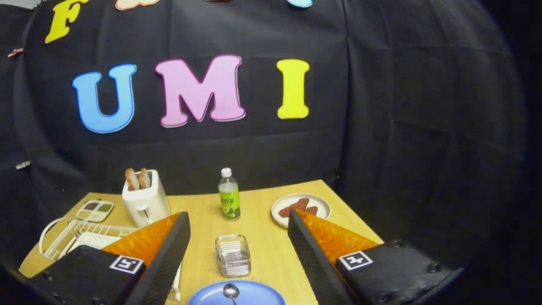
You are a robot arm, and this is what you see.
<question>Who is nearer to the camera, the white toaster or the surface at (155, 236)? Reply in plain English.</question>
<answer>Of the white toaster and the surface at (155, 236), the camera is closer to the surface at (155, 236).</answer>
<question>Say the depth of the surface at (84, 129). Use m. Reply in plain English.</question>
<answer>The camera sees the surface at (84, 129) at a depth of 0.576 m.</answer>
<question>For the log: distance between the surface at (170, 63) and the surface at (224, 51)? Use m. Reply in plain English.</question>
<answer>As the crow flies, the surface at (170, 63) to the surface at (224, 51) is 0.227 m.</answer>
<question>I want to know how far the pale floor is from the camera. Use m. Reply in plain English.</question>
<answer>I don't see any pale floor in this image.</answer>
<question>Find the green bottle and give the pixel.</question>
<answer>(229, 195)</answer>
